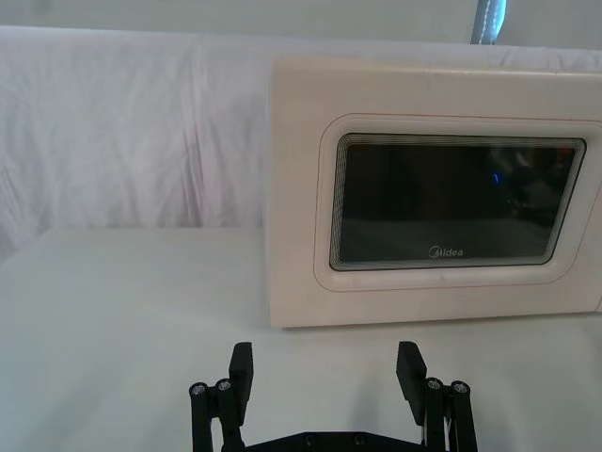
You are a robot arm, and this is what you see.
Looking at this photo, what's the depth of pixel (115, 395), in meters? 0.299 meters
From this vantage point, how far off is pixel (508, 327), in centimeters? 38.9 centimeters
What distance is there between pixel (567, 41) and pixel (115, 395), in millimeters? 1125 millimeters
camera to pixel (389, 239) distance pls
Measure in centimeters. 33.9 centimeters
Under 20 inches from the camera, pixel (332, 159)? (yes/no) Yes
